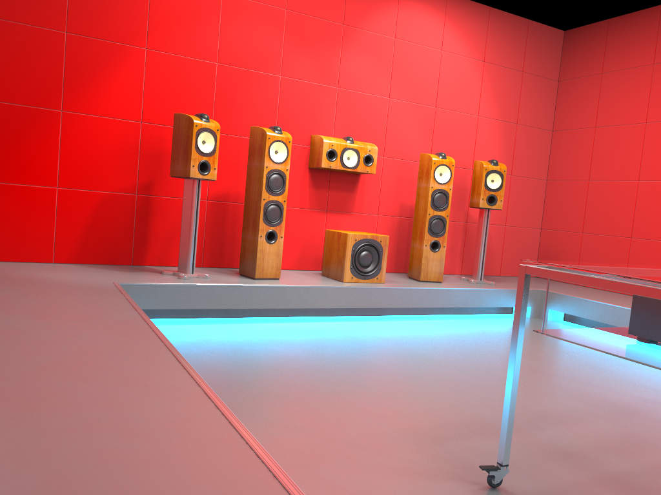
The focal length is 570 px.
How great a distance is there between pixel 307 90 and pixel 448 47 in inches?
58.1

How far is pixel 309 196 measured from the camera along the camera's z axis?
462 centimetres

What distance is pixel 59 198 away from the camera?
3767 millimetres

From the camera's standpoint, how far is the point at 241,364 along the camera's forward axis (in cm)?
274

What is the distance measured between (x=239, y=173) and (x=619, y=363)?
9.43ft

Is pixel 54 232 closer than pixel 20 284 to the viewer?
No

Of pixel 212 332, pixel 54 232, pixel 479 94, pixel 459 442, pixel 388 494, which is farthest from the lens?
pixel 479 94

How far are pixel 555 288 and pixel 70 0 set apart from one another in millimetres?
4353

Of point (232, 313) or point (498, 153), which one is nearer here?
point (232, 313)

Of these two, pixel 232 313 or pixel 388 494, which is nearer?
pixel 388 494

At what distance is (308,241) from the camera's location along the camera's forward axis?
4652 mm

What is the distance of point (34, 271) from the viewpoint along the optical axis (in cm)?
338

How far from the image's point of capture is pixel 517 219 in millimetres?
5713

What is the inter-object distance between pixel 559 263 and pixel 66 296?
7.27ft

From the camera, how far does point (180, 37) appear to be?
4.01 metres

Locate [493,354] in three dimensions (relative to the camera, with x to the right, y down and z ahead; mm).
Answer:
(974, 639, 3422)

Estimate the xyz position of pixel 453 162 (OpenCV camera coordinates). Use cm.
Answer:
(98, -68, 458)

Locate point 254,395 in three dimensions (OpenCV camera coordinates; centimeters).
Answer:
(-31, 60, 233)

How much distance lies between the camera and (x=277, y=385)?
2.48 m

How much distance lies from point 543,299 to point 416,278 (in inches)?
44.3

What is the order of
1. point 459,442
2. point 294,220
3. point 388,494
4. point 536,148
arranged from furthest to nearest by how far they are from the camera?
point 536,148, point 294,220, point 459,442, point 388,494

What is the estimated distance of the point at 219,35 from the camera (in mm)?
4140

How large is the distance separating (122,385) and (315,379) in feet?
3.85
